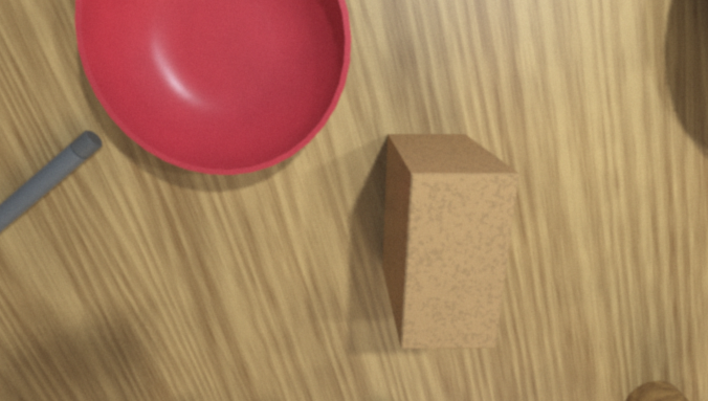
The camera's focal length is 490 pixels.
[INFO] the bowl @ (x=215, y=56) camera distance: 273 millimeters
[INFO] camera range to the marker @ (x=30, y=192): 284 millimeters
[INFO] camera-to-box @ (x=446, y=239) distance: 220 millimeters
